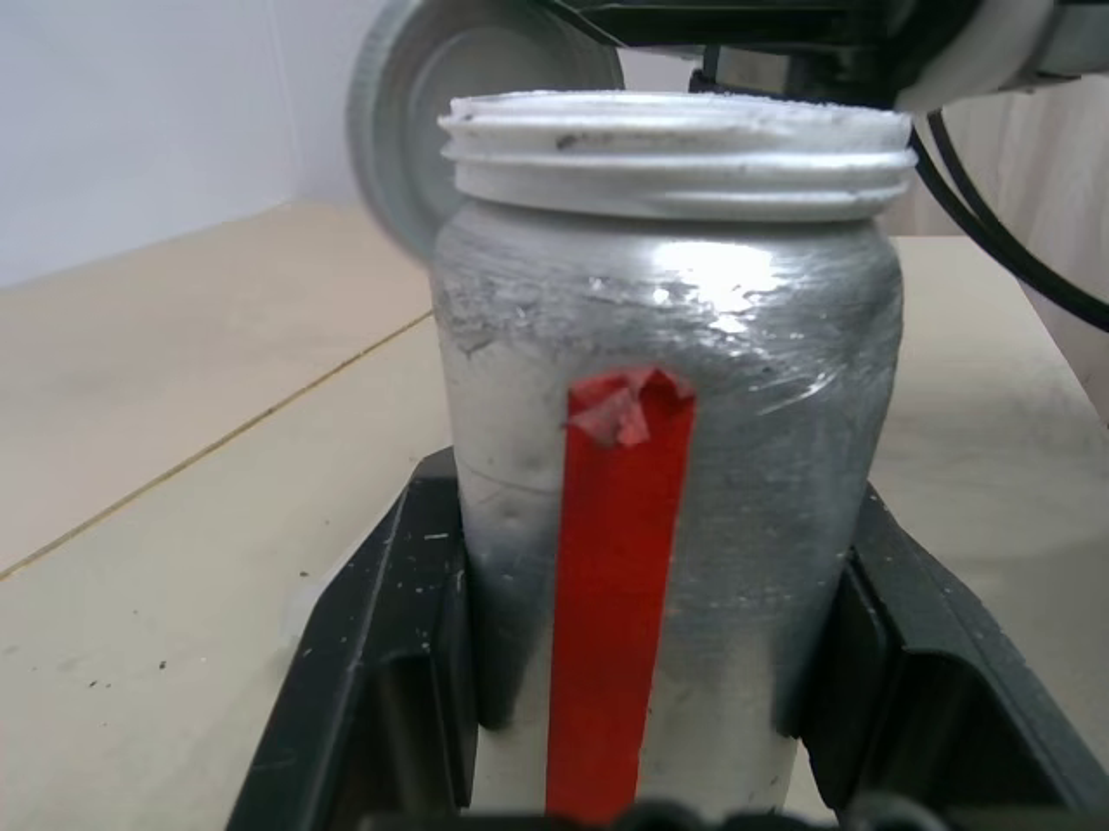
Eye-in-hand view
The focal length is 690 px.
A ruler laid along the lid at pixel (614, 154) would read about 1.6 inches.
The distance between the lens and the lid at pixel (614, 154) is 2.1 inches.
